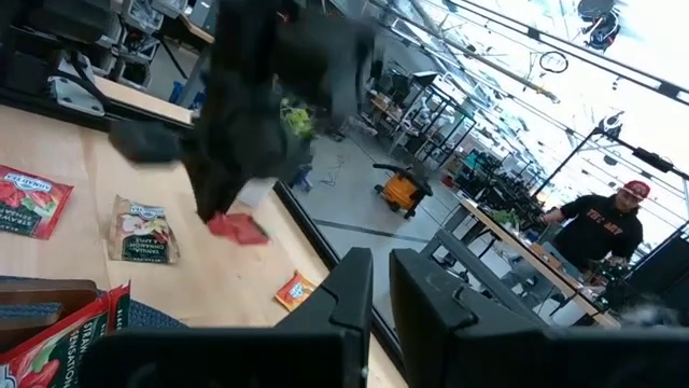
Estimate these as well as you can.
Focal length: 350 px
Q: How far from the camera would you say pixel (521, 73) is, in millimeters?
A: The camera is 3900 mm from pixel (521, 73).
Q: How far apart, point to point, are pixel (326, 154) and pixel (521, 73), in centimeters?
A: I get 239.4 cm.
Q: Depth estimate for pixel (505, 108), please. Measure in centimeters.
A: I'd estimate 401.7 cm.
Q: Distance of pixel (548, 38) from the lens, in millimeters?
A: That's 3549 mm.
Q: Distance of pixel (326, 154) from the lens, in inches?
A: 160.2 in, roughly.
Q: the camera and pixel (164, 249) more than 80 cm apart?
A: no
